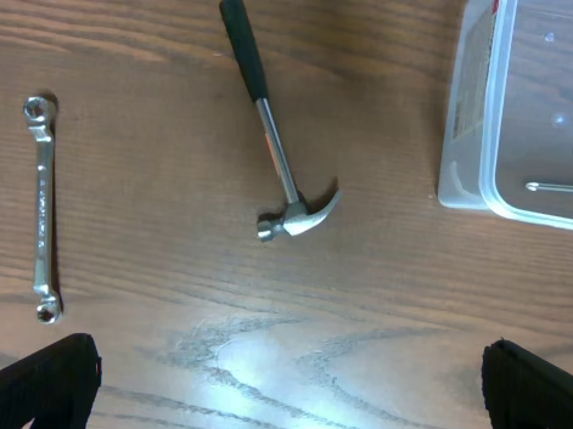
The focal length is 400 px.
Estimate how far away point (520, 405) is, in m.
0.080
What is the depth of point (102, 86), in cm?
29.7
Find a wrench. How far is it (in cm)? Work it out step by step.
Location: (39, 107)
Endpoints: (39, 96), (46, 323)
Size in pixels = √((46 - 39)² + (323 - 96)²) = 227 px
True size ≈ 16.8 cm
Distance from the camera = focal length · true size / size in pixels = 400 · 16.8 / 227 = 29.6 cm
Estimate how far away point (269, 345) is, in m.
0.293
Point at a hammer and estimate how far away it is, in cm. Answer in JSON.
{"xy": [296, 220], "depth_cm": 28.4}
